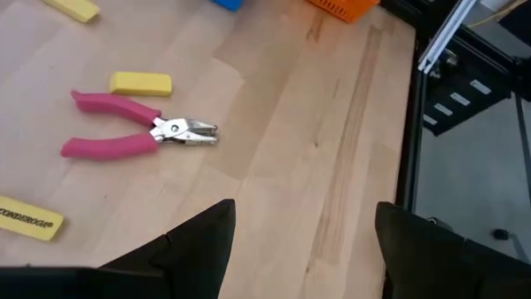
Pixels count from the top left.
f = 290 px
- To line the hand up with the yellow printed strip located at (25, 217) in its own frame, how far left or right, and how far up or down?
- 8.1 inches to the left, 2.3 inches down
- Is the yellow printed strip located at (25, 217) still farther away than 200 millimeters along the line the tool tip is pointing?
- no
